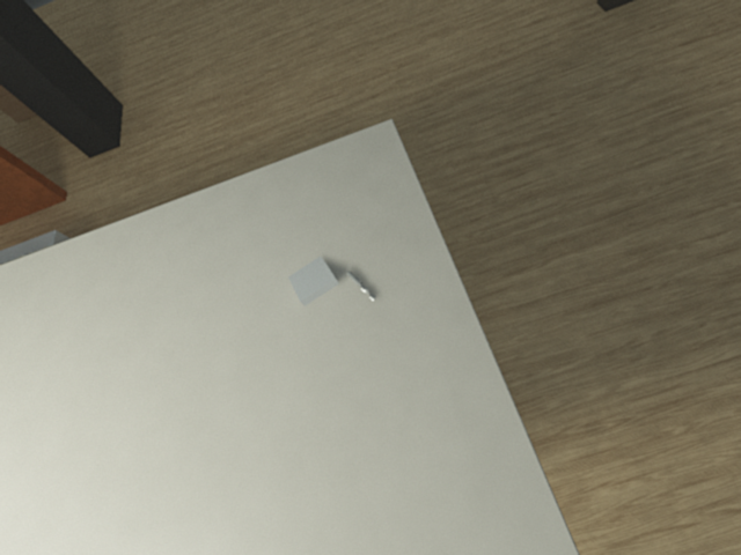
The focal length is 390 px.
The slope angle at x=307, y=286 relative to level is 16°.
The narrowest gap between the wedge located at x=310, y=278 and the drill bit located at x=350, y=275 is 2.0 cm.
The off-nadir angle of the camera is 29°.
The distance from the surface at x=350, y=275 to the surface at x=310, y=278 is 7.3 cm.
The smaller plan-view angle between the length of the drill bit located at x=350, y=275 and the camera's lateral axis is 49°.
